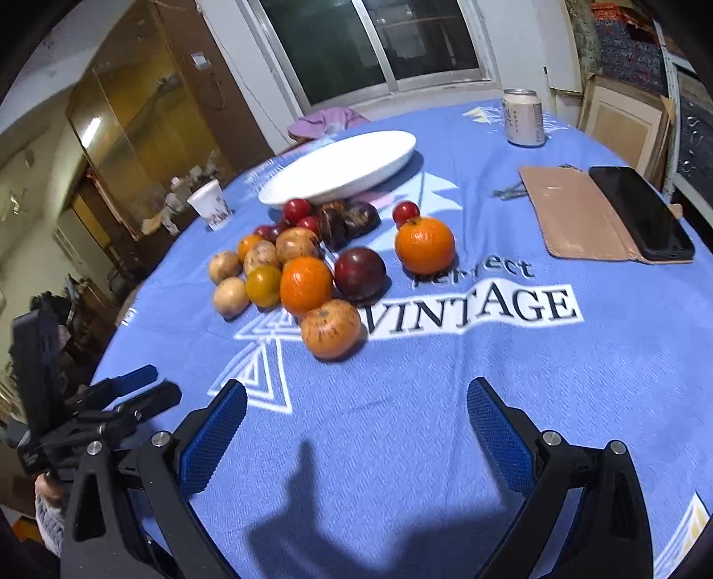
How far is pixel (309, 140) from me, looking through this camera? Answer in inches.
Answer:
It's about 45.6in away.
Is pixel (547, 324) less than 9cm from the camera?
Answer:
no
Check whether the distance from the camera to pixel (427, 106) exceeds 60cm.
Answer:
yes
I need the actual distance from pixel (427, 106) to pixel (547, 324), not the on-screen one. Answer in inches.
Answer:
Somewhere around 58.7in.
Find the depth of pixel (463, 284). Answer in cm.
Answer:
The camera is 18.9cm from pixel (463, 284).
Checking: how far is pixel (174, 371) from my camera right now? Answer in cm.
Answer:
Pixel (174, 371) sits about 23.3cm away.
